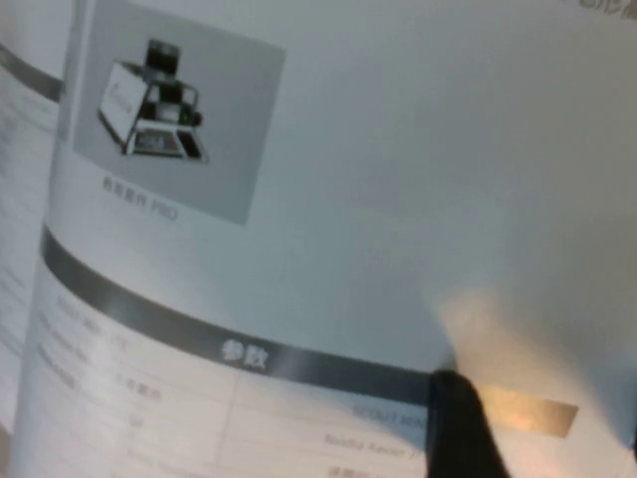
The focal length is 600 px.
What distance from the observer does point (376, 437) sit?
0.120m

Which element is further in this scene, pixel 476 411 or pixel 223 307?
pixel 223 307

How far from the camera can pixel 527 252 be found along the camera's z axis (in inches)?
4.21

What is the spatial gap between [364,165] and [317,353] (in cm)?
3.7

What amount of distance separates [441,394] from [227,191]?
5.3 cm

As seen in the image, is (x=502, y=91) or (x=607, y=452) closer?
(x=502, y=91)

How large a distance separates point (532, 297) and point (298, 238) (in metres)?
0.044

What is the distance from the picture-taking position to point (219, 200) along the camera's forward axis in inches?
4.45

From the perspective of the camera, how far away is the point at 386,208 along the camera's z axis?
106mm

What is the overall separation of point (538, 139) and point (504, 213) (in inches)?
0.53

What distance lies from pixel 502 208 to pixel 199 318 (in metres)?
0.061

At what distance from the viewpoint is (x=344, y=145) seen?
0.104 meters

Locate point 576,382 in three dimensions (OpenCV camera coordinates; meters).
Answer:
(0.049, 0.025, 0.116)

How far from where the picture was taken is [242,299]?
116 millimetres

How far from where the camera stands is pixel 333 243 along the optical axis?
110mm

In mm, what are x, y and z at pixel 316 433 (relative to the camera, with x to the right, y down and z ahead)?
(0, 36, 121)

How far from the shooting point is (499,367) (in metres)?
0.115

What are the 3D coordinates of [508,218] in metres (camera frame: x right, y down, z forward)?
(0.033, -0.006, 0.105)

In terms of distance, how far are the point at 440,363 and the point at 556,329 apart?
0.072ft

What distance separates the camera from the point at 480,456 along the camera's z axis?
8.3 centimetres
